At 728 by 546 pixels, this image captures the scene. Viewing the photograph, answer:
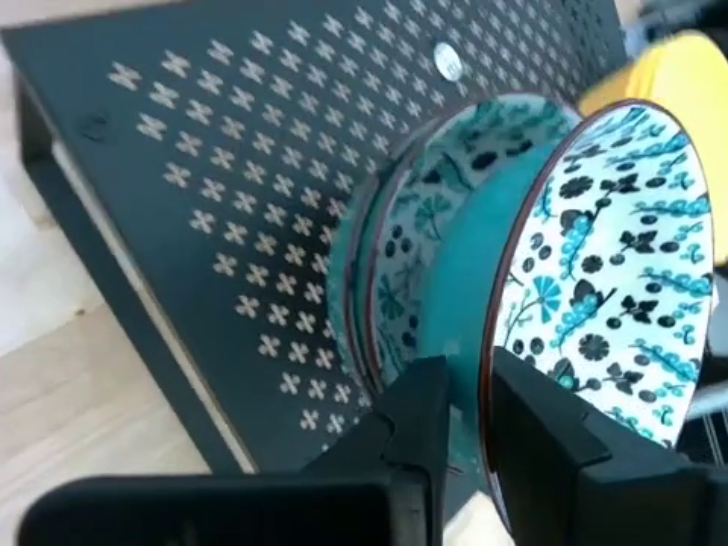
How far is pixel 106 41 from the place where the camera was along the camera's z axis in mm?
161

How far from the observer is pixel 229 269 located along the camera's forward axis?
178 mm

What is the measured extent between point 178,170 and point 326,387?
9.6 centimetres

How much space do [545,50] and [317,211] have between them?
19.4 centimetres

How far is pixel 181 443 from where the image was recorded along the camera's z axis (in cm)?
31.0

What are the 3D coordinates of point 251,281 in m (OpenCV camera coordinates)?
(-0.040, 0.003, 0.182)

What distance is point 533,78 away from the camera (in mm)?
282

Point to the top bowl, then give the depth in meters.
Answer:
(615, 258), 0.171 meters

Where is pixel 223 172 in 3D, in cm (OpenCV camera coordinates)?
(-4.9, -3.6, 17.9)

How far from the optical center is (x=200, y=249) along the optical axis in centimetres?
17.3

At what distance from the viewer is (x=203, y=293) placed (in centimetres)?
17.2

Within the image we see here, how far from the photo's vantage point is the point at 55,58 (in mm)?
153

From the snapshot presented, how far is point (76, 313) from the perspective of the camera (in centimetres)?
28.4

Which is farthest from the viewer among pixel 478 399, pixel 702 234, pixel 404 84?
pixel 404 84

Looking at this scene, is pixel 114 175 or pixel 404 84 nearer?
pixel 114 175

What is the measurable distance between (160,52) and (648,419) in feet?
0.670

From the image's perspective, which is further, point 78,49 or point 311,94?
point 311,94

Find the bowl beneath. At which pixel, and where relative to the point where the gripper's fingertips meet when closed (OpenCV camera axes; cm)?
(396, 258), offset (-1.2, -2.4, 2.6)

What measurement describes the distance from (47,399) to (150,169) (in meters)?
0.179
